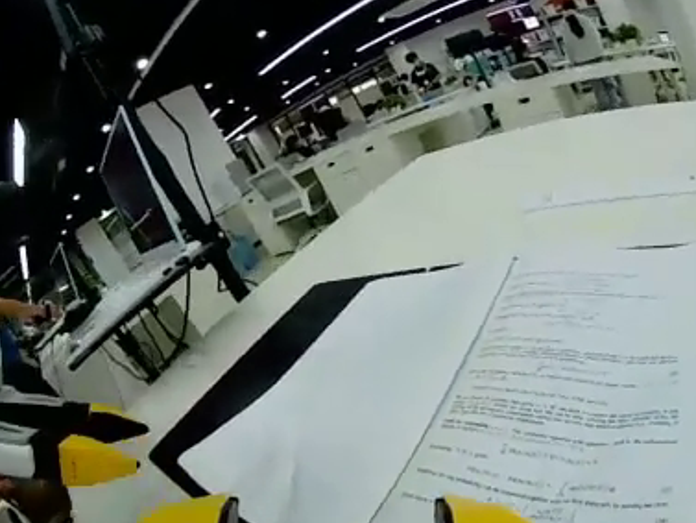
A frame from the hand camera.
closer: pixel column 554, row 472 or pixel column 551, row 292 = pixel column 554, row 472
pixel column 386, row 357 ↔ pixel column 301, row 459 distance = 4.2 in
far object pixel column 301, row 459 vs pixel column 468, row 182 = pixel column 468, row 182
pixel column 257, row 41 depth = 182.5 in
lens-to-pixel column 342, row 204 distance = 117.8 in
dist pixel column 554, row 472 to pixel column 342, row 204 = 114.3 in
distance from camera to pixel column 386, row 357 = 11.9 in
